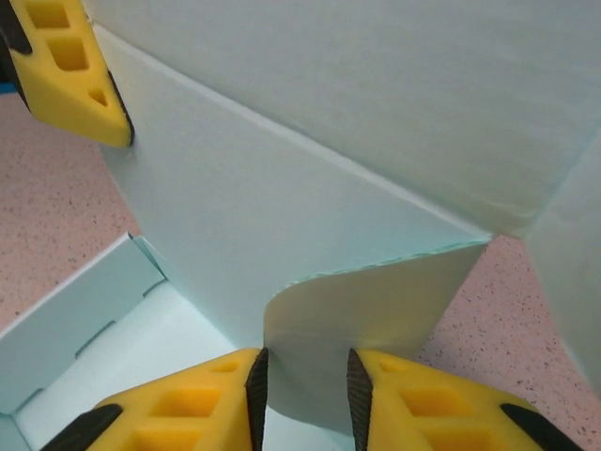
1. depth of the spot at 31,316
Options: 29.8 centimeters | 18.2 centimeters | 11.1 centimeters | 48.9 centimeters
18.2 centimeters
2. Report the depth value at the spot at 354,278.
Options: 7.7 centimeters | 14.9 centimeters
7.7 centimeters
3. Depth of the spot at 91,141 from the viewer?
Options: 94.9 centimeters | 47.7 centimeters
47.7 centimeters
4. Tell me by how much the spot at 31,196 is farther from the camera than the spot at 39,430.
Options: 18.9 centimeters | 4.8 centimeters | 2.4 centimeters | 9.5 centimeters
18.9 centimeters
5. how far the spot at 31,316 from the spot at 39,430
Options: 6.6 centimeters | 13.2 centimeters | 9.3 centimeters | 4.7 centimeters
6.6 centimeters
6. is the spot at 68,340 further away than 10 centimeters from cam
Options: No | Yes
Yes
